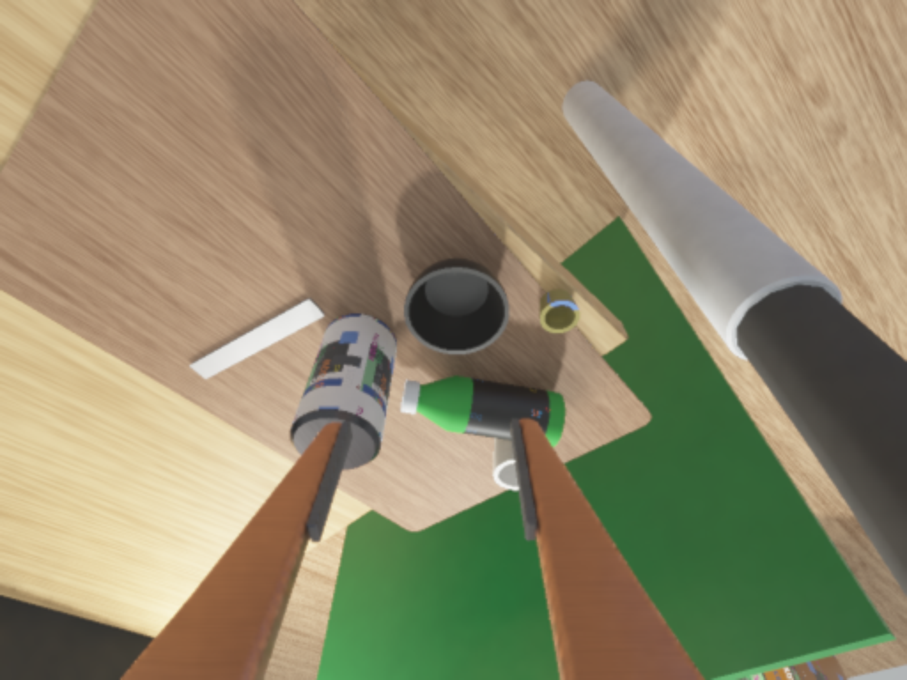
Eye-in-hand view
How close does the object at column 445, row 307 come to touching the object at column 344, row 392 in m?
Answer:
0.029
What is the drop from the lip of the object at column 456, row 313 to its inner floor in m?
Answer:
0.034
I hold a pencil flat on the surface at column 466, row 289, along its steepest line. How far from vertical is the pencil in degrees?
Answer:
90
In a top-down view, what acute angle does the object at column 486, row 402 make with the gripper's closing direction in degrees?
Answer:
14
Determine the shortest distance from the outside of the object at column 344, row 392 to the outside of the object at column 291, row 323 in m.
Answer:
0.009
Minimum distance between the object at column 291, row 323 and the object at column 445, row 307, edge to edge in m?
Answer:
0.081
